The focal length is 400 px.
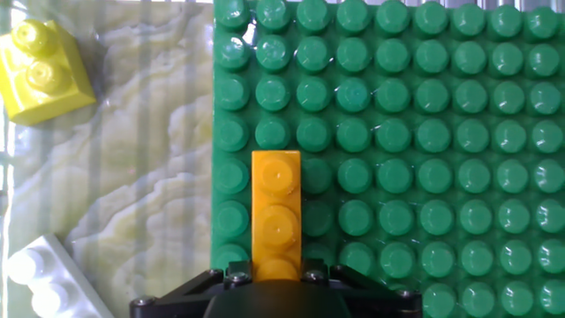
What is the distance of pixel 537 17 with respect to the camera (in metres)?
0.242

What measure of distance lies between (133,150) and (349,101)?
0.206m

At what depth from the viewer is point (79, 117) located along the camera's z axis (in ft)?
1.140

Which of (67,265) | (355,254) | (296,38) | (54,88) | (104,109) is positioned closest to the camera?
(355,254)

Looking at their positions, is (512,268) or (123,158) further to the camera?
(123,158)

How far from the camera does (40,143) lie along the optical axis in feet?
1.124

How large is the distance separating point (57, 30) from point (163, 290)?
22.9cm

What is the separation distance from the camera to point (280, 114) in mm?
238

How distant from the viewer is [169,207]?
1.141 feet

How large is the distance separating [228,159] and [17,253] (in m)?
0.198

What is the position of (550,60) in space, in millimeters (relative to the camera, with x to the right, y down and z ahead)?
(159, -57, 240)

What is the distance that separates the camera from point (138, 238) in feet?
1.127

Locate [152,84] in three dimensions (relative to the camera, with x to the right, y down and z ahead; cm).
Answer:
(-11.8, -6.3, 35.5)

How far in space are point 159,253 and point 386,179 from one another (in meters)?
0.214

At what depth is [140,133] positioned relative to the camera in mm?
351

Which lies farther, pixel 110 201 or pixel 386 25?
pixel 110 201

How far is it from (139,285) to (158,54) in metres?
0.202

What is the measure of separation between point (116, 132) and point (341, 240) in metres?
0.227

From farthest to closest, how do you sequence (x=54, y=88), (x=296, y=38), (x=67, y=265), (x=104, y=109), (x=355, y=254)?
(x=104, y=109), (x=67, y=265), (x=54, y=88), (x=296, y=38), (x=355, y=254)

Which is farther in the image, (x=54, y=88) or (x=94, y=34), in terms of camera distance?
(x=94, y=34)

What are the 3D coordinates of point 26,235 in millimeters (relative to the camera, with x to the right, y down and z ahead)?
(-217, 67, 336)

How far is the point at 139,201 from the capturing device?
0.346 metres

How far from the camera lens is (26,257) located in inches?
11.78
